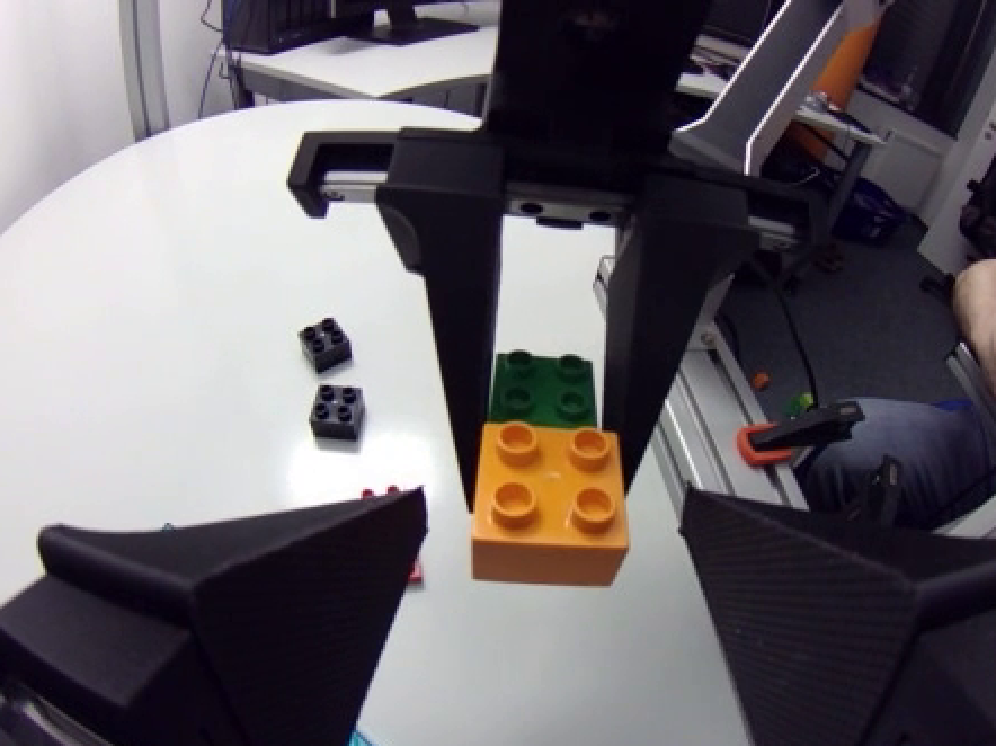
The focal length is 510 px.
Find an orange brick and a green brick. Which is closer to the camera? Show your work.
Orange brick: at (546, 501), depth ≈ 11.1 cm
Green brick: at (539, 388), depth ≈ 13.7 cm
Comparison: 11.1 < 13.7
Closer to the camera: orange brick
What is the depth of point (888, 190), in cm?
259.1
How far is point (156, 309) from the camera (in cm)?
36.8
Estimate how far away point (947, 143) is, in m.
2.35
